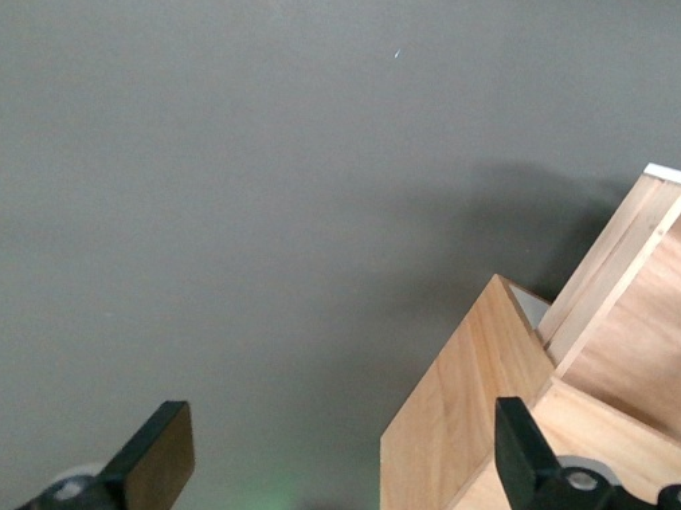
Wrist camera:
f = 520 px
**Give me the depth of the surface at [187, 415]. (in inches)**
Depth: 6.1 inches.

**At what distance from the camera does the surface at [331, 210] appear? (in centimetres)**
About 54.3 centimetres from the camera.

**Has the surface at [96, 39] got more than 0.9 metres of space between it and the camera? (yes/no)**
No.

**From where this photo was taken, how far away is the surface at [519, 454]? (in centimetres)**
12.3 centimetres.

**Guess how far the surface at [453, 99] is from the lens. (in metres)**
Approximately 0.494 metres.

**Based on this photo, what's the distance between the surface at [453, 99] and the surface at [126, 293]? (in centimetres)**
Roughly 40.9 centimetres in a straight line.

